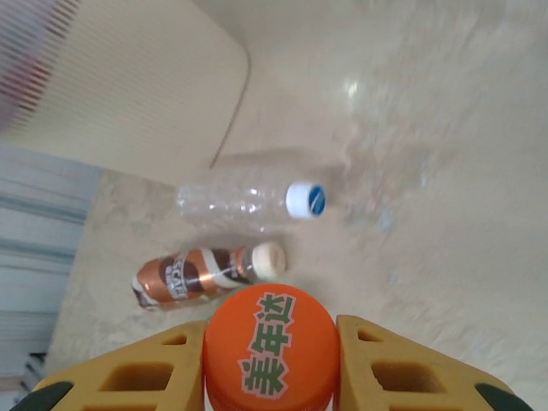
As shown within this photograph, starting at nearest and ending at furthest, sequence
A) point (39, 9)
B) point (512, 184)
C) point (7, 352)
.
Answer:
point (512, 184)
point (39, 9)
point (7, 352)

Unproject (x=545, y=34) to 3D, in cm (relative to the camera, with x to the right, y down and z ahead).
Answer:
(18.9, -11.9, 26.8)

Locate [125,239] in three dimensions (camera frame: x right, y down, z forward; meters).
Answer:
(-0.216, 0.049, 0.560)

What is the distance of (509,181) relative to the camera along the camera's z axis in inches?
10.26

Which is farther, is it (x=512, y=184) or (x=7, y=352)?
(x=7, y=352)

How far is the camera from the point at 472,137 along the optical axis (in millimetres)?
282

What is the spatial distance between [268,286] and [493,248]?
0.222m

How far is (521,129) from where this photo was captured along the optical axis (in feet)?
0.862

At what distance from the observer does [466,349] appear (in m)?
0.253

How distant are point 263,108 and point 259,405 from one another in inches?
15.51

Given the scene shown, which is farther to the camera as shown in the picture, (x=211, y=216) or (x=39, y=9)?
(x=211, y=216)

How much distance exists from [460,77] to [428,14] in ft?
0.242

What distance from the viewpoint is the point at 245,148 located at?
0.439 meters

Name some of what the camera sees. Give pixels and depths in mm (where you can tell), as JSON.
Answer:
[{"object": "bin wall", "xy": [125, 74], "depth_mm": 345}, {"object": "clear bottle", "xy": [243, 202]}, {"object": "orange cap", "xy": [271, 359], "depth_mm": 77}]

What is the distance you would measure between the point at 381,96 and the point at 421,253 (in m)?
0.143

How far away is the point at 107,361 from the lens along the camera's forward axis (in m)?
0.071

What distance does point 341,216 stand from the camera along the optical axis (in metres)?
0.337

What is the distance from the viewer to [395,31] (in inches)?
13.72
